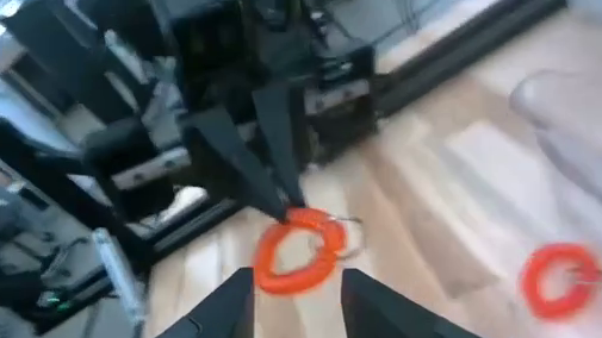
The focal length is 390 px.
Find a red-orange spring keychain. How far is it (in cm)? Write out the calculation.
Location: (287, 283)
Edge pixels: (276, 293), (320, 210)
Size in pixels = sqrt((320 - 276)^2 + (293 - 210)^2) = 94 px
Physical size ≈ 4.2 cm
Depth = focal length * physical size / size in pixels = 390 * 4.2 / 94 = 17.4 cm
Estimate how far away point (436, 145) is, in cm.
43.7
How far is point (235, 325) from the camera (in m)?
0.072
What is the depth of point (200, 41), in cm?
21.5
